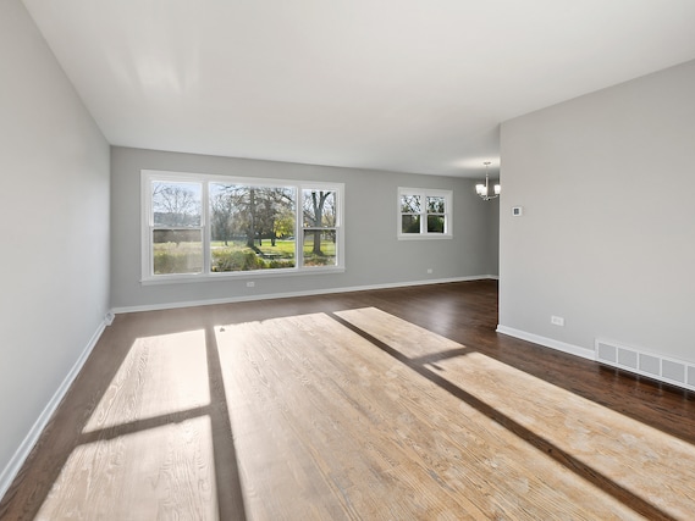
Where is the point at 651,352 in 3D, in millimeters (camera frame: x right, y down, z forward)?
(2699, 813, 3143)

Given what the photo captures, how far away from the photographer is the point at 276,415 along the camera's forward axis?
2.50 meters

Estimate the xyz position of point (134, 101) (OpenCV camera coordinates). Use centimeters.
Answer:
(-218, -163, 365)

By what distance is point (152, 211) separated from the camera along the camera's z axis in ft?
19.1

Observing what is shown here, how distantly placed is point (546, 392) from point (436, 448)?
1320 millimetres

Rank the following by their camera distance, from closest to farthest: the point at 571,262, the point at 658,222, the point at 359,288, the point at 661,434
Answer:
the point at 661,434 → the point at 658,222 → the point at 571,262 → the point at 359,288

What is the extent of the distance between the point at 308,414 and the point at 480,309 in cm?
424

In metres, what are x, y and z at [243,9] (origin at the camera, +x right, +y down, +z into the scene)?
(-0.63, -1.54, 2.18)

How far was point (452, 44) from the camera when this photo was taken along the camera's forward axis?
2578mm

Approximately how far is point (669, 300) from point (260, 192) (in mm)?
5940

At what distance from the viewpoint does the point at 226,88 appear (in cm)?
334

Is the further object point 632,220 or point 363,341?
point 363,341

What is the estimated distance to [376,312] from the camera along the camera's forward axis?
18.4 ft

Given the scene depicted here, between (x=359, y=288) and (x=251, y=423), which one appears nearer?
(x=251, y=423)

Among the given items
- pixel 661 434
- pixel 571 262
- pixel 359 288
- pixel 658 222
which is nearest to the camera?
pixel 661 434

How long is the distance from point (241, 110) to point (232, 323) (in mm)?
2768

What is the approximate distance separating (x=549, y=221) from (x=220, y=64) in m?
3.62

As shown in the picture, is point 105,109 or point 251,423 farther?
point 105,109

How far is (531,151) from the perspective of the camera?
406 centimetres

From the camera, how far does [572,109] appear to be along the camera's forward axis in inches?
143

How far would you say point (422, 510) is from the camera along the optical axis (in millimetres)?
1626

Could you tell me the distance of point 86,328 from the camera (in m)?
3.76

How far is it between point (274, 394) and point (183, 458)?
0.87 m
